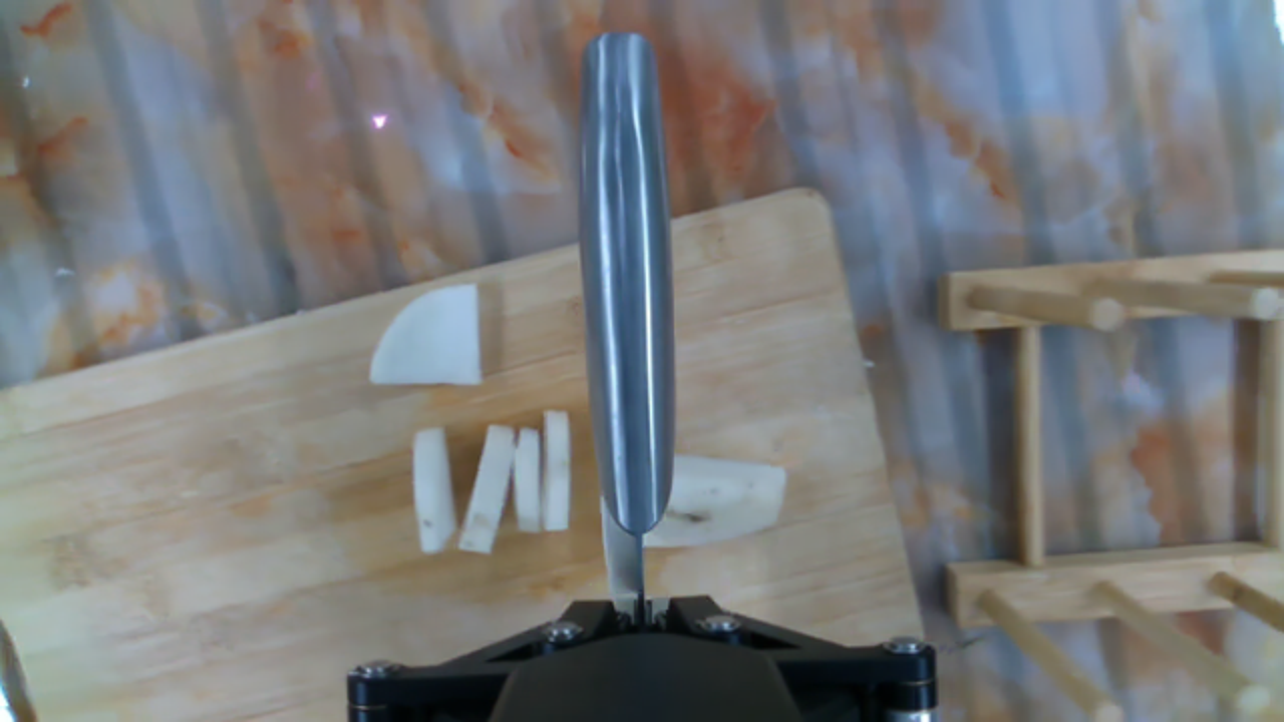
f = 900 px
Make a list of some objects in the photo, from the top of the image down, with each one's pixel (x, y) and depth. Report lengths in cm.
white vegetable slice: [434, 339], 32.2 cm
white vegetable slice: [556, 424], 32.5 cm
white vegetable slice: [526, 468], 30.4 cm
white vegetable slice: [490, 492], 30.3 cm
white vegetable slice: [711, 500], 30.6 cm
white vegetable slice: [434, 500], 30.4 cm
wooden cutting board: [221, 526], 33.6 cm
wooden dish rack: [1136, 590], 34.5 cm

